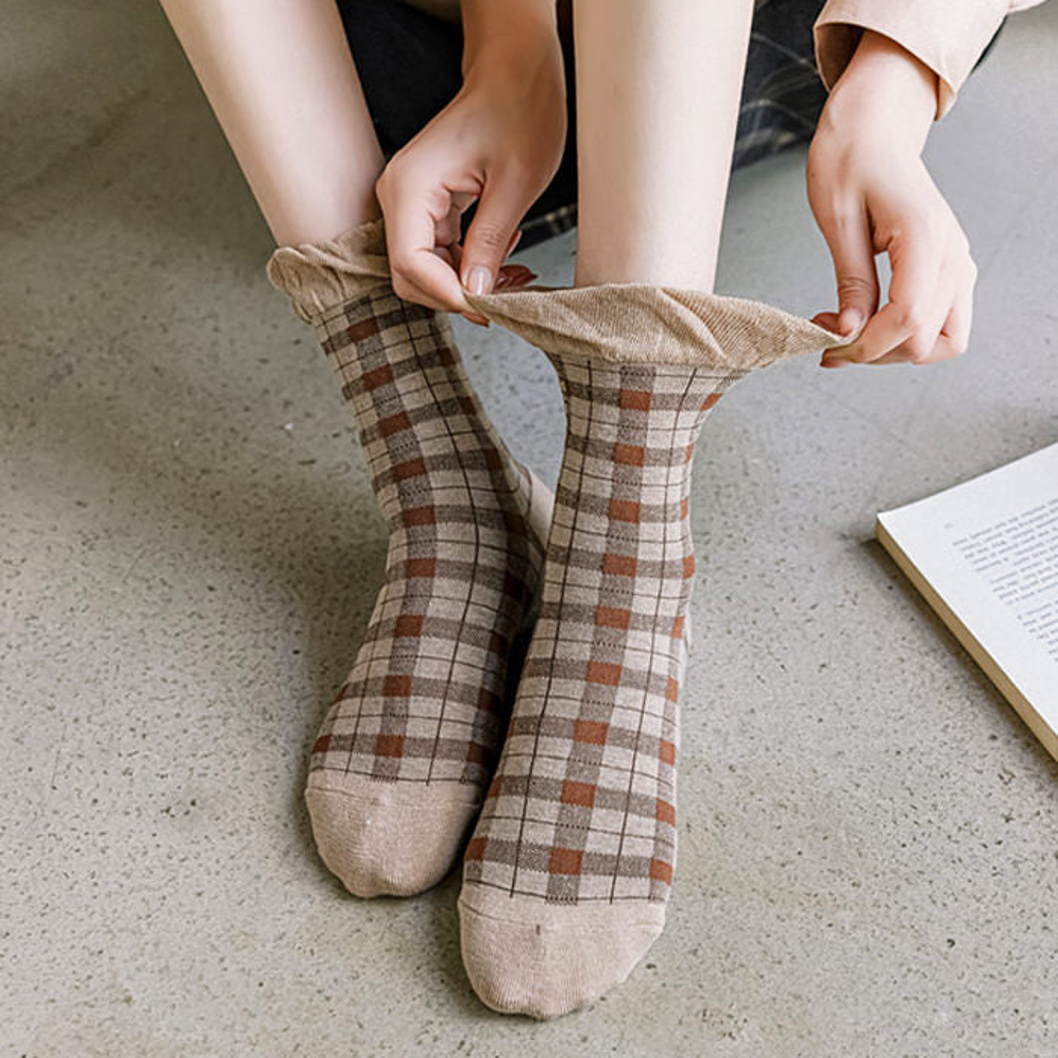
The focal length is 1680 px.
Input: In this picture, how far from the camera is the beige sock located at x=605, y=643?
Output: 79.2 centimetres
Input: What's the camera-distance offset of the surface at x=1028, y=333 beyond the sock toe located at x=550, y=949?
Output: 27.3 centimetres
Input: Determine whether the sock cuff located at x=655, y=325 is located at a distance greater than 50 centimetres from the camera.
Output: yep
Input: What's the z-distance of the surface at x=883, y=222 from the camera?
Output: 74.1 centimetres
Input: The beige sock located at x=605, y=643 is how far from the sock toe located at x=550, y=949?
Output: 14.3 centimetres
